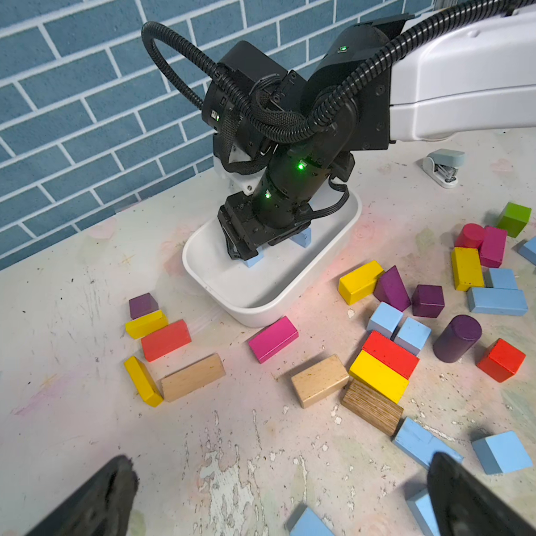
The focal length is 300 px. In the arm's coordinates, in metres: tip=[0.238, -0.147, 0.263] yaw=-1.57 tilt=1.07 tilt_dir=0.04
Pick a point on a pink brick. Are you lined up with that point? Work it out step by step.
Pink brick: pixel (275, 337)
Where the gripper would land if lowered vertically: (299, 489)
Gap right in the image ≈ -0.024 m
Gap up in the image ≈ 0.150 m
Image right, in the arm's axes = (cos(yaw), sin(yaw)) = (cos(-1.57), sin(-1.57)) = (0.001, -1.000)
Image up, in the arm's axes = (-sin(yaw), cos(yaw)) = (1.000, 0.001)
Move = gap right × image right + gap up × image up = -0.024 × (0.001, -1.000) + 0.150 × (1.000, 0.001) = (0.150, 0.024) m
Target = tip + move = (0.238, -0.147) + (0.150, 0.024) = (0.388, -0.123) m
Length of the move = √(0.150² + 0.024²) = 0.152 m
Lined up (within 0.02 m)? 0.152 ≥ 0.02, so no
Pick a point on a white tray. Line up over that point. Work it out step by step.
White tray: pixel (257, 293)
Where the gripper would land if lowered vertically: (299, 489)
Gap right in the image ≈ -0.051 m
Gap up in the image ≈ 0.221 m
Image right, in the arm's axes = (cos(yaw), sin(yaw)) = (cos(-1.57), sin(-1.57)) = (0.001, -1.000)
Image up, in the arm's axes = (-sin(yaw), cos(yaw)) = (1.000, 0.001)
Move = gap right × image right + gap up × image up = -0.051 × (0.001, -1.000) + 0.221 × (1.000, 0.001) = (0.221, 0.051) m
Target = tip + move = (0.238, -0.147) + (0.221, 0.051) = (0.459, -0.096) m
Length of the move = √(0.221² + 0.051²) = 0.227 m
Lined up to begin with (within 0.02 m)? 0.227 ≥ 0.02, so no
